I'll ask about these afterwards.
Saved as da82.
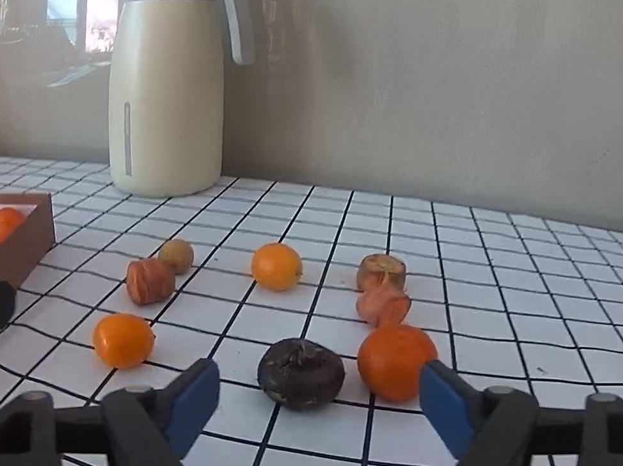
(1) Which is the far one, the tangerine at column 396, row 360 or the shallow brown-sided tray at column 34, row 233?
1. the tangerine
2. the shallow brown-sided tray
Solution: 2
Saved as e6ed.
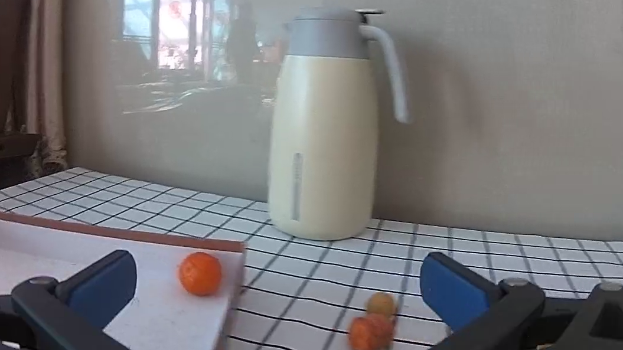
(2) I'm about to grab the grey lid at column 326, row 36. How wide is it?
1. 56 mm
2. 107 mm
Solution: 1
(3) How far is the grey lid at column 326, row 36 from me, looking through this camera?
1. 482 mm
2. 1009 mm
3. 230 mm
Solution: 1
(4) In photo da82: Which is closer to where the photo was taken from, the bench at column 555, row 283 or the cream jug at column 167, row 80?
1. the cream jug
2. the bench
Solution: 2
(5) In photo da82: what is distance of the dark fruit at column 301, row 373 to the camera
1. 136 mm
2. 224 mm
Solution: 2
